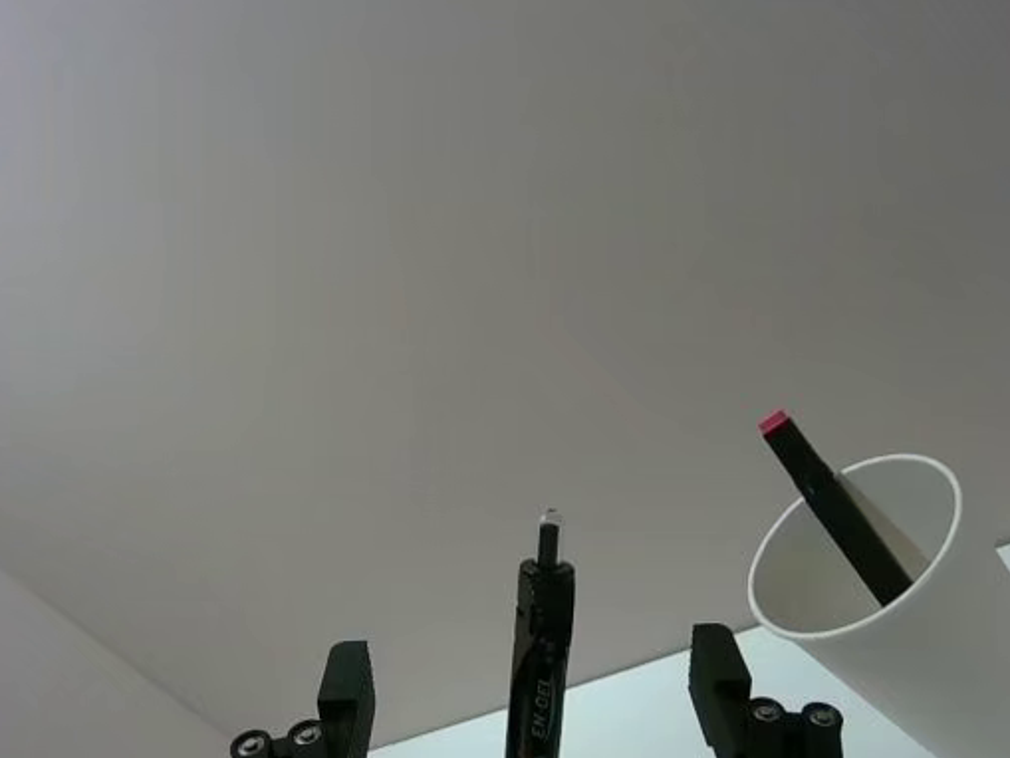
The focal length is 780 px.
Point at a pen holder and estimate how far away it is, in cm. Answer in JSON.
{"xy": [923, 633], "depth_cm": 25.6}
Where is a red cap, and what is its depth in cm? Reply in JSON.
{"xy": [774, 423], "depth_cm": 32.3}
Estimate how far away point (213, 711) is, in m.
0.822
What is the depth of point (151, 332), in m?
0.488
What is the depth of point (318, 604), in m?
0.616
